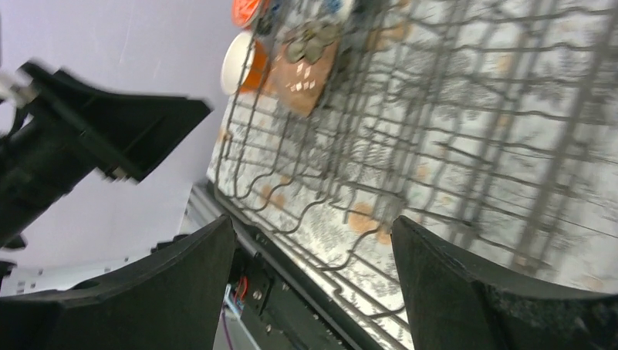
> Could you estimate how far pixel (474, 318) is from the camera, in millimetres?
70 millimetres
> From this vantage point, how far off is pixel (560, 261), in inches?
10.2 inches
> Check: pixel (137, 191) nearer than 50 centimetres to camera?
no
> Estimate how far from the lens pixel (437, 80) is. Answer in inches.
14.4 inches
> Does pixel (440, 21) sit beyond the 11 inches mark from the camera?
yes
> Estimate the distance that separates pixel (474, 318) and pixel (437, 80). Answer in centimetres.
34.2 centimetres
